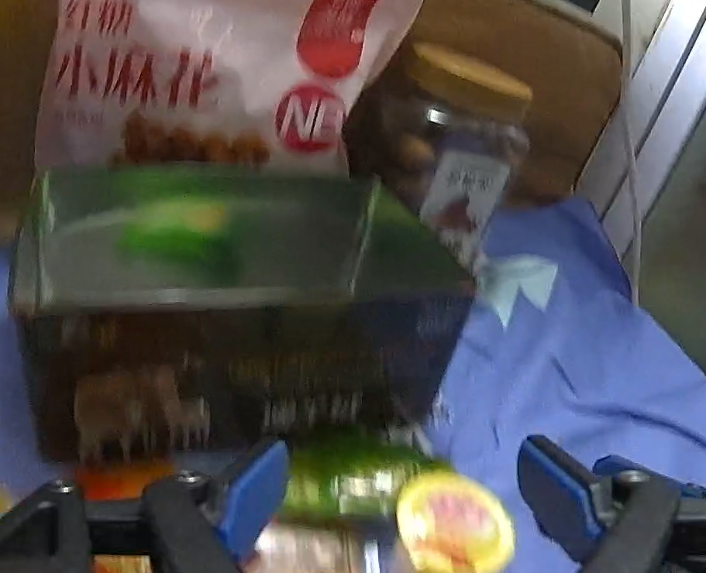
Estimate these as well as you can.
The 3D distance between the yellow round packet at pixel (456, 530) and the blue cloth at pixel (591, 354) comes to 24.7 cm.
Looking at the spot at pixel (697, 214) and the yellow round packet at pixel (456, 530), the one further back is the spot at pixel (697, 214).
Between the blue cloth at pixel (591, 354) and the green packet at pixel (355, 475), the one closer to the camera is the green packet.
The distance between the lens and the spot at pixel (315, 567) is 20.7 cm.
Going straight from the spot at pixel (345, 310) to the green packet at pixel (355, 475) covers 7.6 cm.
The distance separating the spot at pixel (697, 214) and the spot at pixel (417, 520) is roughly 47.0 cm.
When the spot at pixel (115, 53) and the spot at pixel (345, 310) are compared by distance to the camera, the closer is the spot at pixel (345, 310).
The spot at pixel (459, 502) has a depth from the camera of 21.4 cm.
